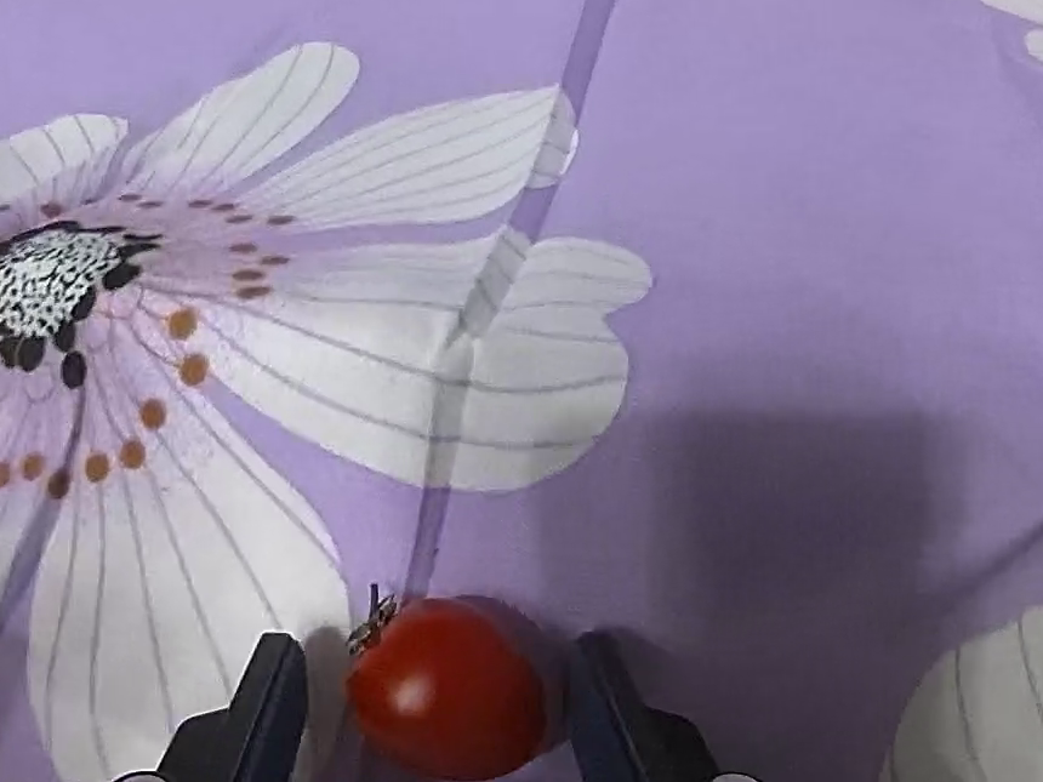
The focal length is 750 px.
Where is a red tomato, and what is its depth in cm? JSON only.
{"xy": [439, 691], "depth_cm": 10.5}
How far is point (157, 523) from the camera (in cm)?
14.0
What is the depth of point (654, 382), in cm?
11.8
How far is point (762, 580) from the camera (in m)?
0.110
